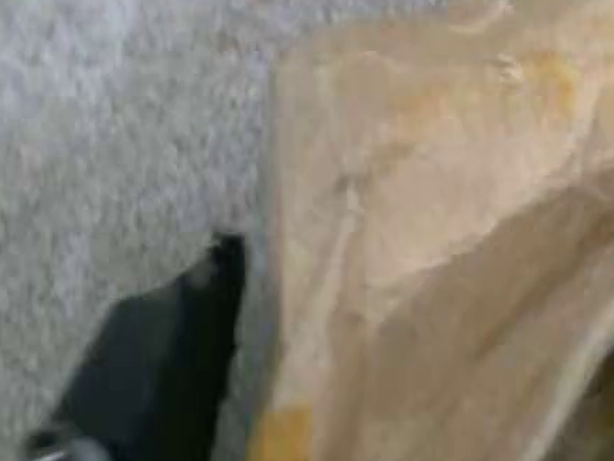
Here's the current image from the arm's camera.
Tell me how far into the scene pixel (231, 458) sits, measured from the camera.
Depth: 138 millimetres.

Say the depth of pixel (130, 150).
Looks like 151 millimetres.

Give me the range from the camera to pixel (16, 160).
Approximately 151 millimetres.

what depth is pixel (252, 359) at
Depth: 145 millimetres.

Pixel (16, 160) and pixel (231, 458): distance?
65 millimetres

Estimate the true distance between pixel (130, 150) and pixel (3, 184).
I get 26 millimetres.

